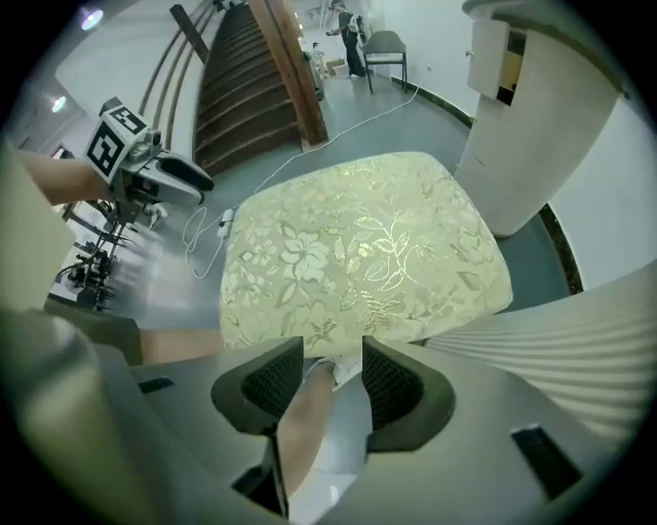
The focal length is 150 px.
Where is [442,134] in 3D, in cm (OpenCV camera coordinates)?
(82.7, -93.7, 80.5)

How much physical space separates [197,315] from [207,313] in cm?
9.8

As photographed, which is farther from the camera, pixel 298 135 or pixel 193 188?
pixel 298 135

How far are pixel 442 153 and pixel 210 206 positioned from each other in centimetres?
170.5

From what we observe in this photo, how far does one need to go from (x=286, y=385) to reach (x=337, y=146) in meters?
1.25

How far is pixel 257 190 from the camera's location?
93.9 centimetres

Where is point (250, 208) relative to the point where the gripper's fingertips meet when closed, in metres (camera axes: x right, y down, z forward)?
(-0.112, -0.132, 0.104)

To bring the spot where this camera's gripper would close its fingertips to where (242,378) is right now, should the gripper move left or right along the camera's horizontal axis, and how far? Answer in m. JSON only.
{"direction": "left", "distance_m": 0.030}

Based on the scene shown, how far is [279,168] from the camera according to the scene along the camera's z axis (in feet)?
3.21

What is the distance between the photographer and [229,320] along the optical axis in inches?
5.83

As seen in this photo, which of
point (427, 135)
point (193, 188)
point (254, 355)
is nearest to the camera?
point (254, 355)

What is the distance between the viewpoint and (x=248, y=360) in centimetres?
6.5

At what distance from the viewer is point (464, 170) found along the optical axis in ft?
1.46

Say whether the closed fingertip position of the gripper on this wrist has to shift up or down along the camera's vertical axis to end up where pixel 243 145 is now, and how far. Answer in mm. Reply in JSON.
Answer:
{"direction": "up", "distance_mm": 1060}

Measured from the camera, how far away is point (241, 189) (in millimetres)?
995

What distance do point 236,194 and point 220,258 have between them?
1.725ft

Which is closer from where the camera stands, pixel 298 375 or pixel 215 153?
pixel 298 375

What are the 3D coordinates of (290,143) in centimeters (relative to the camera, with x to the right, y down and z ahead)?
(-33.9, -98.8, 109.0)

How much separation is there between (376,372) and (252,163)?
5.080 ft

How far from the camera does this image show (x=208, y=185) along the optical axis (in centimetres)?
20.4

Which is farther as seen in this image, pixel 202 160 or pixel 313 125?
pixel 202 160

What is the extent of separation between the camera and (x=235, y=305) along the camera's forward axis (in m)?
0.15

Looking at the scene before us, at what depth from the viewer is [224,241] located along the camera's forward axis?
821 millimetres

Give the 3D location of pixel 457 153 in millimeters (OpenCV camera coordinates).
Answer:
(811, -696, 710)

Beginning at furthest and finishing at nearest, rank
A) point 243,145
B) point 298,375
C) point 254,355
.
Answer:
1. point 243,145
2. point 298,375
3. point 254,355

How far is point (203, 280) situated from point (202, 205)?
2.526 ft

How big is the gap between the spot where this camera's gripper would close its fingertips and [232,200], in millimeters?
1215
